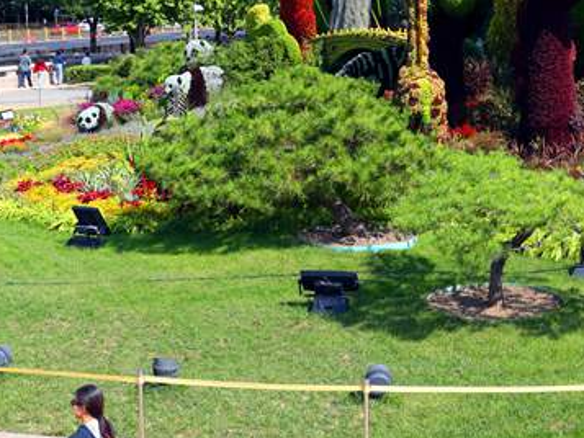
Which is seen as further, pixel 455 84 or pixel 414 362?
pixel 455 84

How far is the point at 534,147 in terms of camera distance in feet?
70.0

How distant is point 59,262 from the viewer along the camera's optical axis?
17625 mm

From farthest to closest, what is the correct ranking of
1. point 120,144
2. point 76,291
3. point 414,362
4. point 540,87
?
point 120,144, point 540,87, point 76,291, point 414,362

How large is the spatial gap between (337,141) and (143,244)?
12.8 ft

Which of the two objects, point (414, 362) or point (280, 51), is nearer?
point (414, 362)

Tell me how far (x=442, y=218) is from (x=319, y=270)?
3671 millimetres

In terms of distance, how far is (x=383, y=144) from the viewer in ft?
55.8

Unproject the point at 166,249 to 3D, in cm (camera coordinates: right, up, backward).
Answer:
(-201, -47, -1827)

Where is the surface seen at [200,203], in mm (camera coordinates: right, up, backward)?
(-1439, 255, -17938)

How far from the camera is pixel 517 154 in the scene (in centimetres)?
2160

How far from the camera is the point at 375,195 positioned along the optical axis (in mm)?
17024

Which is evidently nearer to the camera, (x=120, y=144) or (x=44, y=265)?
(x=44, y=265)

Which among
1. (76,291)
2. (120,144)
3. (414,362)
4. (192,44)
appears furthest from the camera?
(192,44)

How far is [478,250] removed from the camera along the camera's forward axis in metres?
12.8

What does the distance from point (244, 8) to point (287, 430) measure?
44712 millimetres

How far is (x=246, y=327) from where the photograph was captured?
46.4 ft

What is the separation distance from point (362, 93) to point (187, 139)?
289 cm

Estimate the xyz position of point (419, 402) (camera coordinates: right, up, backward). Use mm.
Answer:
(1304, -1864, -11670)

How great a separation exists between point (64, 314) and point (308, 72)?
6022 millimetres

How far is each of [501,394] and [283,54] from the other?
65.9 feet

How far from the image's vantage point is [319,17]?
106ft

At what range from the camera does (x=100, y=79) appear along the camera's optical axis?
32.2m
